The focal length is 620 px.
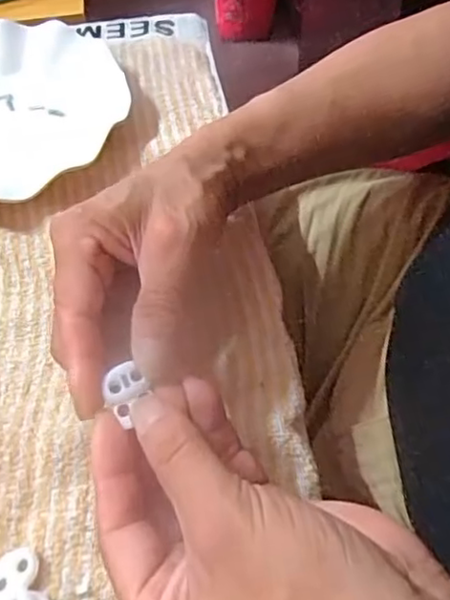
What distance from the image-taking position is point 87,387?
0.895 ft

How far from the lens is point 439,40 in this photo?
36.9 centimetres

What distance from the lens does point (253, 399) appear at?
32.7 centimetres

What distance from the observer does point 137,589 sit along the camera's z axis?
0.25 meters

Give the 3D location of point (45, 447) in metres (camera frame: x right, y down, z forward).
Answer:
(-0.086, 0.067, 0.314)

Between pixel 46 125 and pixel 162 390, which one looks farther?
pixel 46 125

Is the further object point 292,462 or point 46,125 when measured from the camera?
point 46,125

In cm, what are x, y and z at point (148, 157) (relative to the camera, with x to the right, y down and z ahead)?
(-5.2, -9.7, 40.9)

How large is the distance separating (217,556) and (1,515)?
0.13 m

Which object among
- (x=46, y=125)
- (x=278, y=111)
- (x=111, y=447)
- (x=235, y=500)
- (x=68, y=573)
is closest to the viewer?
(x=235, y=500)

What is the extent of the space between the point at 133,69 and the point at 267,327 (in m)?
0.24

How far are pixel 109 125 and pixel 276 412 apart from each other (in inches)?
8.30

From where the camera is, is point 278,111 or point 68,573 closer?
point 68,573

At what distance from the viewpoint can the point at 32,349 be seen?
13.47 inches

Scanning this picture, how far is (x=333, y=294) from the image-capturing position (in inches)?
17.34

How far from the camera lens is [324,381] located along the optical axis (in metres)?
0.43

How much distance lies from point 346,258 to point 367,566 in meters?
0.25

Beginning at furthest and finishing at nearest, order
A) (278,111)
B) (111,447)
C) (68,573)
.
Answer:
(278,111) → (68,573) → (111,447)

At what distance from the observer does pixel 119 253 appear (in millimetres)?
287

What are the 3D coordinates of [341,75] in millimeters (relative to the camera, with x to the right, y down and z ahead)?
(70, -133, 356)

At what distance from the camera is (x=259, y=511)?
22.9 centimetres

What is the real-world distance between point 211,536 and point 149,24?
405 mm

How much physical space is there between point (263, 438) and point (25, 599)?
0.12m
